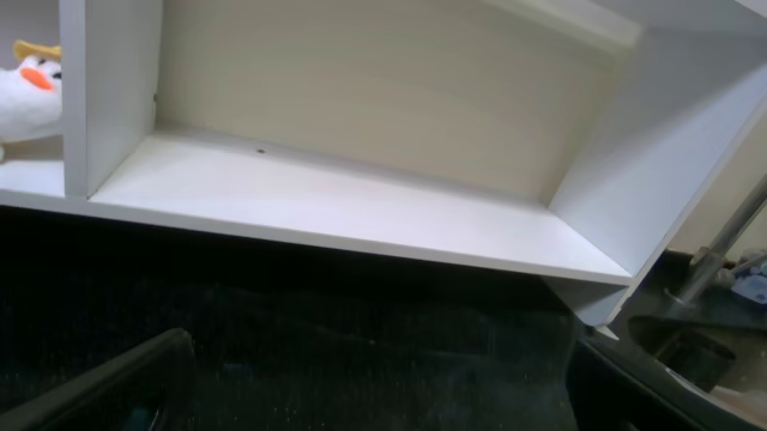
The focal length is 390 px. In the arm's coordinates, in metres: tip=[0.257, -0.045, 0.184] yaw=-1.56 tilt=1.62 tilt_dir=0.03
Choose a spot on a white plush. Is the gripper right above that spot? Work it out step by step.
White plush: pixel (30, 103)
Where the gripper would land: below the picture
Offset right in the picture ~ -0.235 m
Offset up in the picture ~ 0.184 m
Picture right, in the arm's axes = (cos(yaw), sin(yaw)) = (cos(-1.56), sin(-1.56)) = (0.011, -1.000)
Picture up, in the arm's axes = (-sin(yaw), cos(yaw)) = (1.000, 0.011)
Move = offset right * picture right + offset up * picture up = -0.235 * (0.011, -1.000) + 0.184 * (1.000, 0.011) = (0.181, 0.237) m
Target = tip + move = (0.257, -0.045) + (0.181, 0.237) = (0.438, 0.192) m
Length of the move = sqrt(0.181**2 + 0.237**2) = 0.298 m
Lined up (within 0.02 m)? 0.298 >= 0.02, so no
